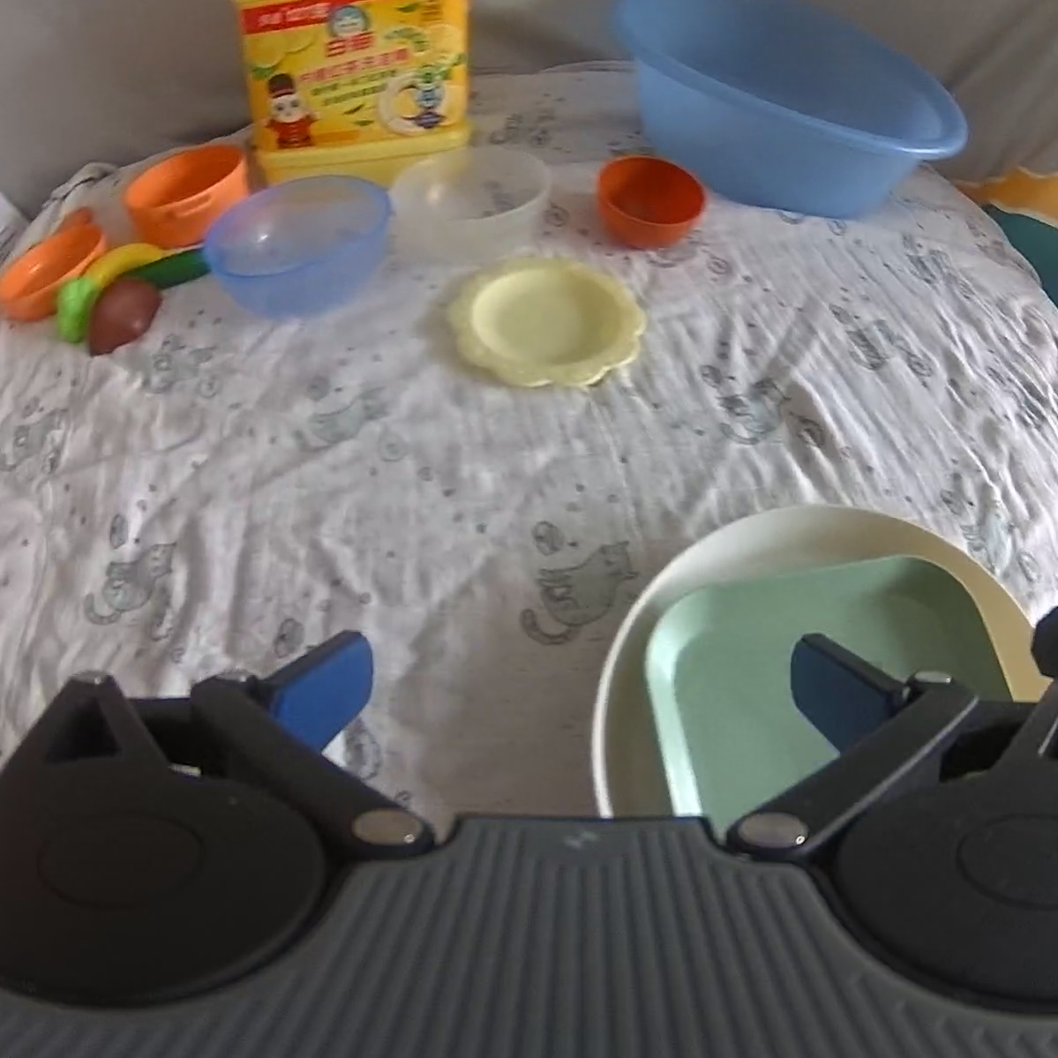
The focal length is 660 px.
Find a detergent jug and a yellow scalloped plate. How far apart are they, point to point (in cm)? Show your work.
Detergent jug: pixel (353, 22), depth ≈ 30.2 cm
Yellow scalloped plate: pixel (535, 320), depth ≈ 32.7 cm
Offset in the image plane ≈ 21.9 cm
Depth offset = 32.7 − 30.2 = 2.5 cm
Distance = √(offset in the image plane² + depth offset²) = √(21.9² + 2.5²) = 22.0 cm
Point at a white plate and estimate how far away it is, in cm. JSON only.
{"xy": [765, 544], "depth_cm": 24.1}
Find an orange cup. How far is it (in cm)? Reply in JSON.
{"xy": [652, 201], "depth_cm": 38.0}
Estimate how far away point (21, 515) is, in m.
0.23
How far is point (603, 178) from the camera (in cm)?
35.6
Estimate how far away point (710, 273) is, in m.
0.37
